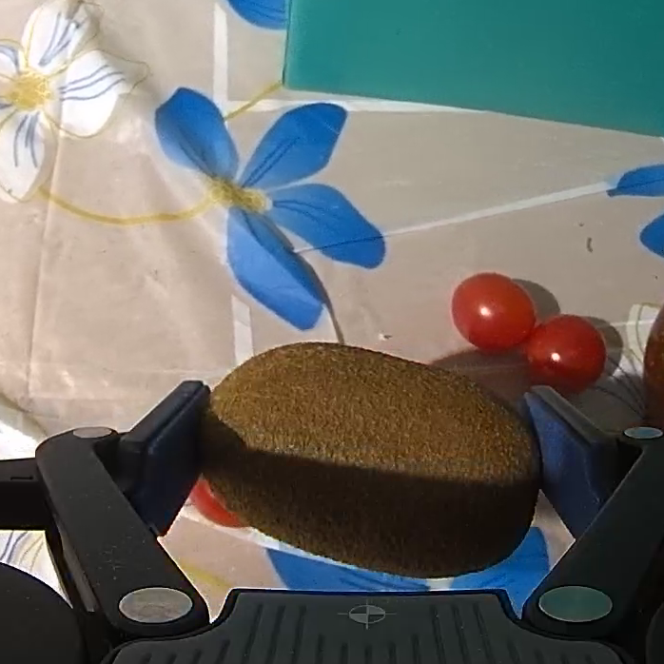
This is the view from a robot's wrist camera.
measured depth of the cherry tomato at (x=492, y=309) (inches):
8.8
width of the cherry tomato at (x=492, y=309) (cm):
2.8
